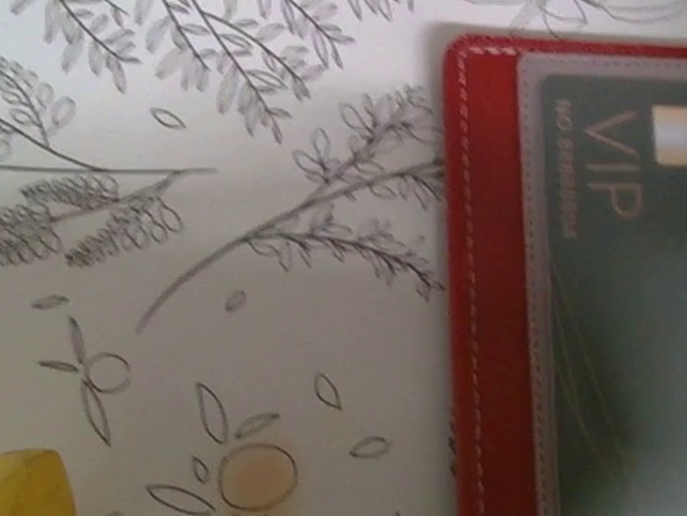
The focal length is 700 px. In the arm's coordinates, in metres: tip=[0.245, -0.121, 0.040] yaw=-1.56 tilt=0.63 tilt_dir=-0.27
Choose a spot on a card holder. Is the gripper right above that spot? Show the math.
Card holder: at (495, 327)
Where the gripper would land: (381, 444)
Offset right in the image ≈ 0.018 m
Offset up in the image ≈ 0.020 m
Image right, in the arm's axes = (cos(yaw), sin(yaw)) = (cos(-1.56), sin(-1.56)) = (0.011, -1.000)
Image up, in the arm's axes = (-sin(yaw), cos(yaw)) = (1.000, 0.011)
Move = offset right × image right + offset up × image up = 0.018 × (0.011, -1.000) + 0.020 × (1.000, 0.011) = (0.020, -0.018) m
Target = tip + move = (0.245, -0.121) + (0.020, -0.018) = (0.265, -0.139) m
Length of the move = √(0.020² + (-0.018)²) = 0.027 m
Lined up (within 0.02 m)? 0.027 ≥ 0.02, so no
